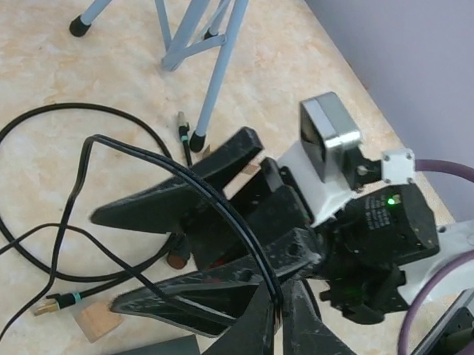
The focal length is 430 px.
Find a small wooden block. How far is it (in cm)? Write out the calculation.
Pixel: (95, 320)
Endpoints: (90, 306), (107, 332)
Apparent span = sqrt((107 - 90)**2 + (332 - 306)**2) = 31 px
Actual span ~ 3.1 cm
Distance from the camera = focal length * actual span / apparent span = 430 * 3.1 / 31 = 43.0 cm
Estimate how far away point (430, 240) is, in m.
0.326
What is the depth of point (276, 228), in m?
0.281
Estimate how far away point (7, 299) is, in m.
0.402
